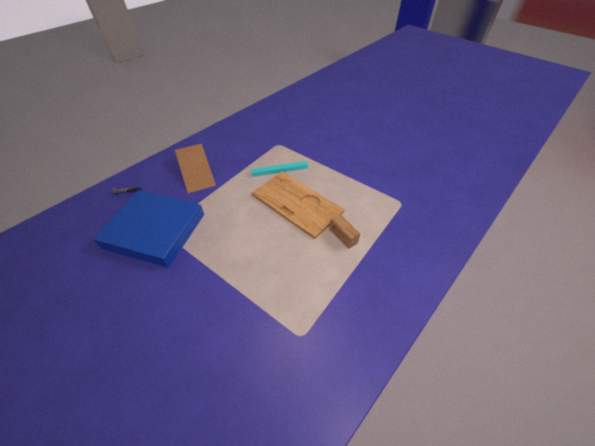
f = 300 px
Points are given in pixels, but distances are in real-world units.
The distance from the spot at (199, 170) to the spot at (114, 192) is 20 cm.
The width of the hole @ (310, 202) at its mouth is 5 cm.
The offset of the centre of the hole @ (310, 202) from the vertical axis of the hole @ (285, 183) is 8 cm.
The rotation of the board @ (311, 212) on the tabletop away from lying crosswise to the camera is 42 degrees.
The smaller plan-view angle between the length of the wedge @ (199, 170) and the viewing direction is 23 degrees.
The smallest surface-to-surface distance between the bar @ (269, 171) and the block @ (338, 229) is 19 cm.
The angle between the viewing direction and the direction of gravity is 40 degrees.
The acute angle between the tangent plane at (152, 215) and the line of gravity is 90 degrees.
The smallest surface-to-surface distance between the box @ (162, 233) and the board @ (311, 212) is 12 cm.
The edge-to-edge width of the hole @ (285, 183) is 3 cm.
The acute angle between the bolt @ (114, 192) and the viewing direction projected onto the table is 82 degrees.
